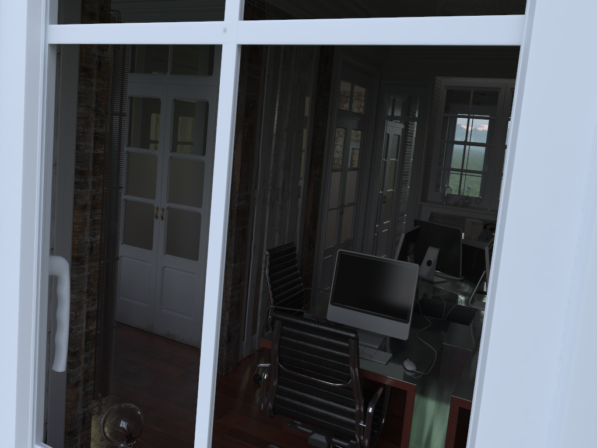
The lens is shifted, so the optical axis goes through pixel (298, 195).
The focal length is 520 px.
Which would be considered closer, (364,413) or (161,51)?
(364,413)

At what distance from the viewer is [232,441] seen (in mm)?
3099

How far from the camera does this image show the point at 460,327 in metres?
3.30

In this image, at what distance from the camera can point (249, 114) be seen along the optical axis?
12.3 feet

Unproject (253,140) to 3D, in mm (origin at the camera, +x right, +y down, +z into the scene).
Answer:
(-335, -402, 3831)

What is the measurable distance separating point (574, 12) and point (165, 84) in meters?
4.26

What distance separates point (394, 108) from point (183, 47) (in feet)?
9.35

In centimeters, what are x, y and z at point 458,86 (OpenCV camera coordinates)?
(189, -129, 609)

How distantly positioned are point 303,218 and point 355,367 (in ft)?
8.66

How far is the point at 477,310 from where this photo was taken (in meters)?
3.68

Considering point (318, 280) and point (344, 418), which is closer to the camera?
point (344, 418)

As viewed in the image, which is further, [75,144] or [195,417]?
[195,417]

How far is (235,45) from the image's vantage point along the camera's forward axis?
51 centimetres

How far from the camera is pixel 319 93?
4799 mm

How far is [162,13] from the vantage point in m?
4.30

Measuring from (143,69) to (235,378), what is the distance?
2674mm

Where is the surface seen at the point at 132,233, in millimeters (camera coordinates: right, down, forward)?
(-1488, 345, 4630)

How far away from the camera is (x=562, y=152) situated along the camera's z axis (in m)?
0.36

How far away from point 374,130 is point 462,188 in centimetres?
125

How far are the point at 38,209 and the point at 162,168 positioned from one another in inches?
152

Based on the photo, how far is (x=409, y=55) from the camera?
5939 millimetres

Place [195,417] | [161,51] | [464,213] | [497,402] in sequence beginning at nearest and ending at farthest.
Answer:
[497,402]
[195,417]
[161,51]
[464,213]

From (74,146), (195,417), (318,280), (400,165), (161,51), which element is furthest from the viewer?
(400,165)
